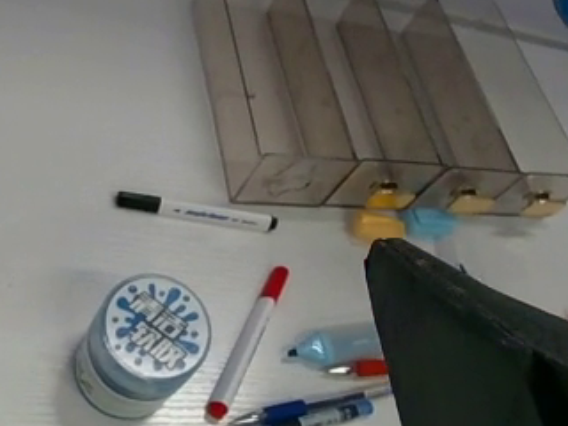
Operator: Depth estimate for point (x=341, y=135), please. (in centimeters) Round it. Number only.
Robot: 54
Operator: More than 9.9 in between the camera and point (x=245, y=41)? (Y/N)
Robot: Y.
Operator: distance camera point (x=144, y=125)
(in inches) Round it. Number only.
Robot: 21
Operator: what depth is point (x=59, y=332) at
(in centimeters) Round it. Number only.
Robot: 42
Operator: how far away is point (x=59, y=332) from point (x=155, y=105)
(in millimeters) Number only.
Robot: 207
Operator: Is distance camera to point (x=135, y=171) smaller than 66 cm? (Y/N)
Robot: Y.
